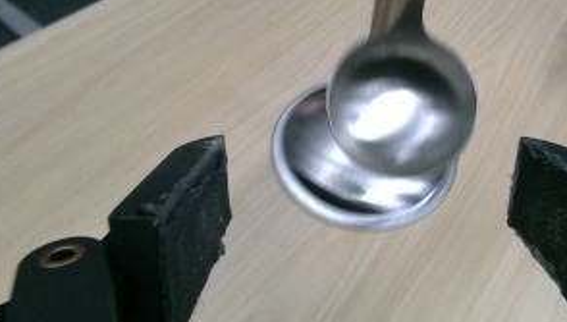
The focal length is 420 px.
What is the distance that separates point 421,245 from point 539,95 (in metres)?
0.20

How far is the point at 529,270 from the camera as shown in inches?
10.81

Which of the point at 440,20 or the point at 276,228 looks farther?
the point at 440,20

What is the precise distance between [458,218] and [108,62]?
33.0 centimetres

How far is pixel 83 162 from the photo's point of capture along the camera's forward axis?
33.3 cm

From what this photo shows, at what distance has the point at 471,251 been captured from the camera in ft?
0.93

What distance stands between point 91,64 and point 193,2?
0.12 m

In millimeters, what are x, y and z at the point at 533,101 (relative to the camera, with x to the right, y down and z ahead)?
(233, -55, 363)

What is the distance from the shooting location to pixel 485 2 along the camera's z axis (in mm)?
447

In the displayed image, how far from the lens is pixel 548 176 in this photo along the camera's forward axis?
8.0cm

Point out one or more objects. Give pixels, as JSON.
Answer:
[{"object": "ladle bowl", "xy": [400, 105]}]

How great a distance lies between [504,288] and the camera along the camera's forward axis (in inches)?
10.58

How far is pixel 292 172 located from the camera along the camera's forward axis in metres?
0.32

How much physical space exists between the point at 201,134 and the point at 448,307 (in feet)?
0.73

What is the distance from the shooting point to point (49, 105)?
0.37 metres

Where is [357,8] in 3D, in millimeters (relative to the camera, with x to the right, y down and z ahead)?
(80, -165, 438)

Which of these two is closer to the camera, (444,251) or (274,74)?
(444,251)

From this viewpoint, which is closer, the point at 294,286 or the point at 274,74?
the point at 294,286
